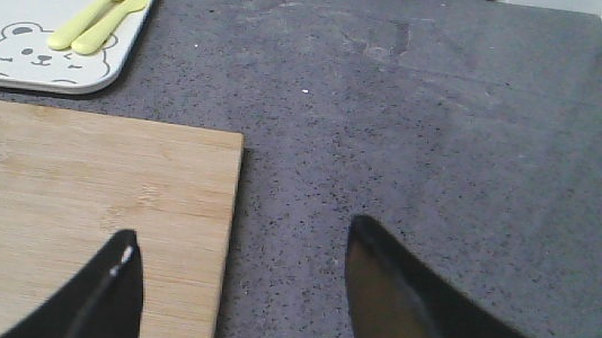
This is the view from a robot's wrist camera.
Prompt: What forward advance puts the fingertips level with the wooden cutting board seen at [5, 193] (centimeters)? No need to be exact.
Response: about 20 centimeters

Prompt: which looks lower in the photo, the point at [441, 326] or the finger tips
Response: the point at [441, 326]

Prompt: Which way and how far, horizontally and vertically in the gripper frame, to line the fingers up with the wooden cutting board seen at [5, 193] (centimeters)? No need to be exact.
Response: 14 centimeters to the left; 9 centimeters down

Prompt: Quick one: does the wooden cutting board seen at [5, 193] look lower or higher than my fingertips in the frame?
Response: higher

